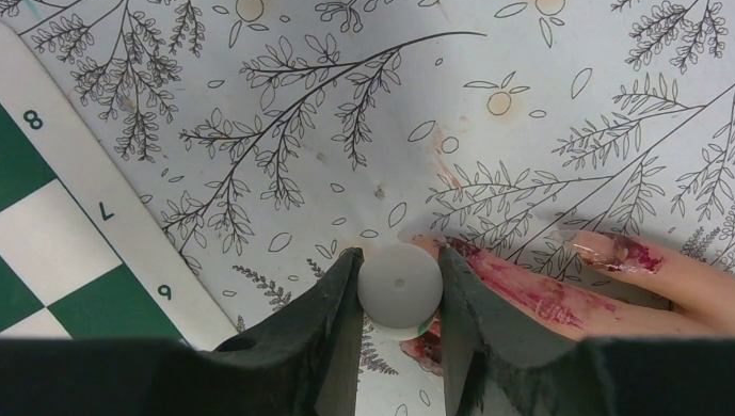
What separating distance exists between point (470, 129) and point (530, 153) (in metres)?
0.024

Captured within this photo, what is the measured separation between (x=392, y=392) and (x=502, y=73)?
0.134m

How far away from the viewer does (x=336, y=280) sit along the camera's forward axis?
0.115m

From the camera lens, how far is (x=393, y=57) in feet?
0.509

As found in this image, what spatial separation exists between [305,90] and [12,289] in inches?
5.32

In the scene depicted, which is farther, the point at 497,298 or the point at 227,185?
the point at 227,185

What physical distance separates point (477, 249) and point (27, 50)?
16.5 cm

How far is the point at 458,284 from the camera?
0.353ft

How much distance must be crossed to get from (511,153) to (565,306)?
56mm

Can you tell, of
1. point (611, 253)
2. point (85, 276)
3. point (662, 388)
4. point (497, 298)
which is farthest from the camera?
point (85, 276)

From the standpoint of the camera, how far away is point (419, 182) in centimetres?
16.7

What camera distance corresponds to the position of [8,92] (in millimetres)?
162

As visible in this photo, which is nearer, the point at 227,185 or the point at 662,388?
the point at 662,388

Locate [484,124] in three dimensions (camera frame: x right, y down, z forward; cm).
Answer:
(4.2, -3.0, 16.0)

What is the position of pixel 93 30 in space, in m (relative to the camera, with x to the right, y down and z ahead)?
(-0.090, -0.058, 0.157)

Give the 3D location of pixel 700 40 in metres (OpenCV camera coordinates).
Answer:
(0.115, -0.058, 0.149)

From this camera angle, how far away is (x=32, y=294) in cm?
18.4

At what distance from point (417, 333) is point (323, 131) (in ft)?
0.252

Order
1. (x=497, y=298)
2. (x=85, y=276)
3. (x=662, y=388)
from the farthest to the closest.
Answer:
1. (x=85, y=276)
2. (x=497, y=298)
3. (x=662, y=388)

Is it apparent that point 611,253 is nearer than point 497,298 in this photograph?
No

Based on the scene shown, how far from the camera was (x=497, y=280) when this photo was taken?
0.512 feet

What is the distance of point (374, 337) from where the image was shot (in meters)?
0.186

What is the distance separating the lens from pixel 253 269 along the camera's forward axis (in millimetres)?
179
